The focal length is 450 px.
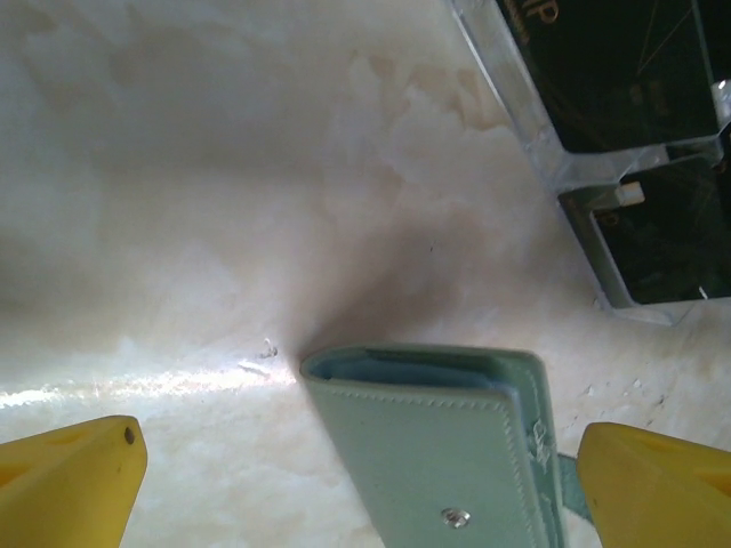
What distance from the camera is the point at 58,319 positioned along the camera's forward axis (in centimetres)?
12.0

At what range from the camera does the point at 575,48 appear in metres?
0.156

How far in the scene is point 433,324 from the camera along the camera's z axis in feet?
0.607

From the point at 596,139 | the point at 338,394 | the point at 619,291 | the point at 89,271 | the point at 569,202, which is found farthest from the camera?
the point at 619,291

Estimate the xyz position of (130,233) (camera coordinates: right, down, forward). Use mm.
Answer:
(-63, -12, 123)

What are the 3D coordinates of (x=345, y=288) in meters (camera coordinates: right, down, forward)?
(-0.004, 0.004, 0.161)

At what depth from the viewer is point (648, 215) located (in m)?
0.189

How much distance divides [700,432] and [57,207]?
438 millimetres

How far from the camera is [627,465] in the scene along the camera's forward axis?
7.8 cm

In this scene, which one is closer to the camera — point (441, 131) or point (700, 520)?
point (700, 520)

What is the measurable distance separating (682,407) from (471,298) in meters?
0.240

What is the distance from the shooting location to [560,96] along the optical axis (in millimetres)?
173

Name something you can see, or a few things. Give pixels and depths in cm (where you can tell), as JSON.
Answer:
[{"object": "card holder", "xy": [434, 435], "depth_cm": 14.1}, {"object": "clear plastic tray", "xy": [571, 171]}]

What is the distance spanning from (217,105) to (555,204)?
15.1cm

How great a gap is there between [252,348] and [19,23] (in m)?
0.104

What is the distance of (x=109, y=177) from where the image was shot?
118mm

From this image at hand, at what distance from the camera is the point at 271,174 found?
138 millimetres

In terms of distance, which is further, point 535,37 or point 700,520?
point 535,37
